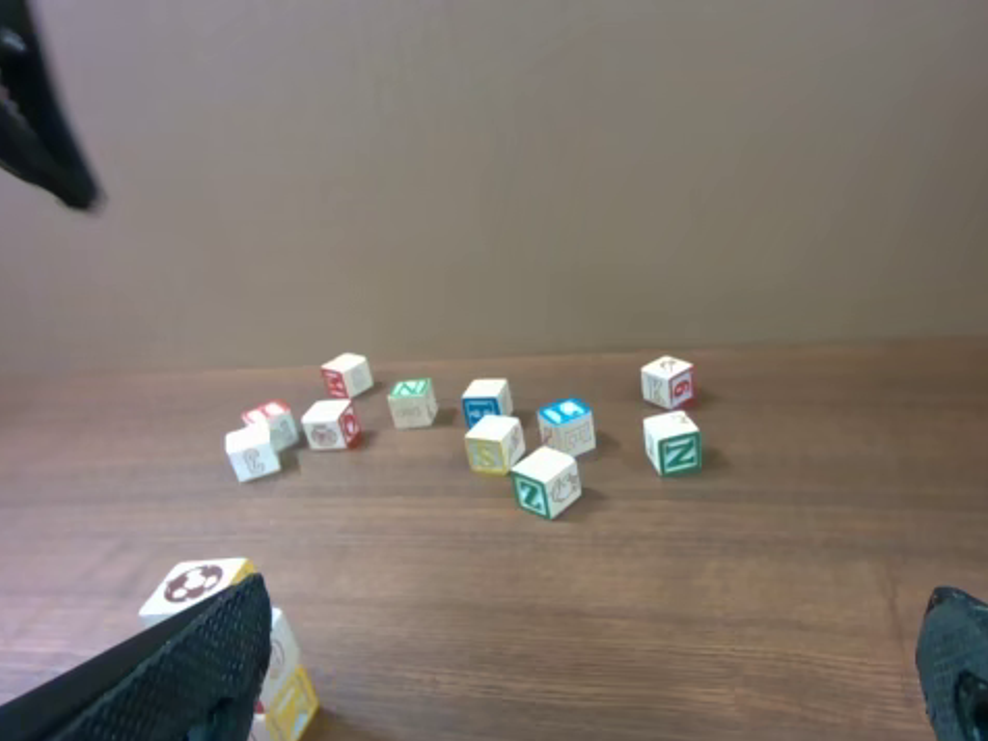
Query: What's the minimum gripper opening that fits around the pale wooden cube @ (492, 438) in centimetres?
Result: Best guess: 4.1 cm.
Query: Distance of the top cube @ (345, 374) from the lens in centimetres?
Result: It's about 60.9 cm away.
